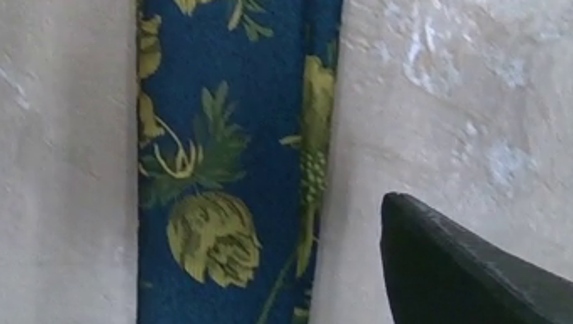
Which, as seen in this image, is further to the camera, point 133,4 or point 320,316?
point 320,316

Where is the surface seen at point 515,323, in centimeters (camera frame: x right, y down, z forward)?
(2.6, 1.9, 9.0)

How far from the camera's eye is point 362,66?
16.8 cm

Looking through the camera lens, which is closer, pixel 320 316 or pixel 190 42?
pixel 190 42

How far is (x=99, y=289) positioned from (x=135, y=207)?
23 millimetres

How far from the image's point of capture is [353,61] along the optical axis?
16.7cm

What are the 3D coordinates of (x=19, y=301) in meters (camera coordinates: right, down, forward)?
(-0.066, 0.034, 0.177)

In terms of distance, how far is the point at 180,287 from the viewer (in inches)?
6.45

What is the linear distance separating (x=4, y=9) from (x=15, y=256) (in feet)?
0.20

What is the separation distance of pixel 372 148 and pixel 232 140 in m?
0.04

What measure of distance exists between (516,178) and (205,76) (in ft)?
0.26

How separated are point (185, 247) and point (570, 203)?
0.09 m

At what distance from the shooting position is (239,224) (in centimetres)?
16.0

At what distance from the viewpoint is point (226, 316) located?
0.17 meters

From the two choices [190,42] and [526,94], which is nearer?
[190,42]

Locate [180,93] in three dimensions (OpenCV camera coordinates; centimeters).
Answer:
(-2.3, -1.5, 15.1)

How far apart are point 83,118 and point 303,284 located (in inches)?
2.52

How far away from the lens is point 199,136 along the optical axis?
152 mm

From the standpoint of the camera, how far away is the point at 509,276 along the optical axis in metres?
0.10

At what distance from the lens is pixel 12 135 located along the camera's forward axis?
0.16 m

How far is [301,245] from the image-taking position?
168mm
